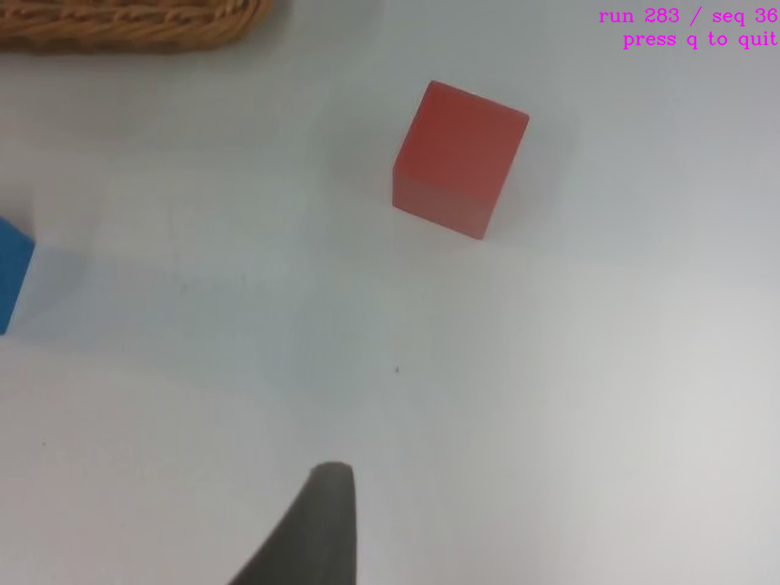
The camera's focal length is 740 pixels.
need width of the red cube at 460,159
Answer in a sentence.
I'd estimate 0.048 m.
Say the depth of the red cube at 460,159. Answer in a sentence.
It's about 0.331 m away.
